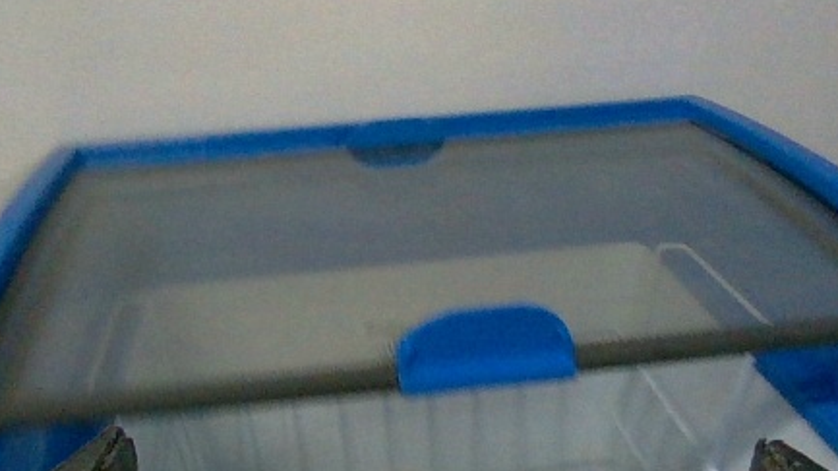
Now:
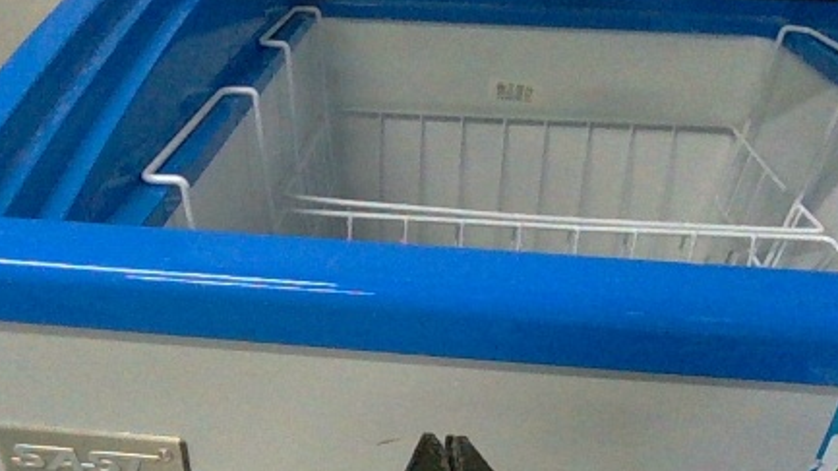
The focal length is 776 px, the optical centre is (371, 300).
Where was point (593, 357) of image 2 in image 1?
out of view
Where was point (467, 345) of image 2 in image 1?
out of view
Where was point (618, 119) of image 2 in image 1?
hidden
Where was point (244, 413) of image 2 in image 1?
out of view
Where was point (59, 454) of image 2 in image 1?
out of view
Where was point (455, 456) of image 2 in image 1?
on the gripper
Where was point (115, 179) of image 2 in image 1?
out of view
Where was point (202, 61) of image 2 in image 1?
out of view
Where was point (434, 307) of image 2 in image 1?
out of view
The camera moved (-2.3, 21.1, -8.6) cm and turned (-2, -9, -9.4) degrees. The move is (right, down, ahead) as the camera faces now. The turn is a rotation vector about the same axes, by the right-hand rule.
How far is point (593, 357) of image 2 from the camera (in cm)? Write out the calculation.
Same point in image 1: out of view, so can't triangulate
Depth: about 22.3 cm
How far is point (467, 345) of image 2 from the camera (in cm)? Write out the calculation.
Same point in image 1: out of view, so can't triangulate
Depth: about 22.5 cm
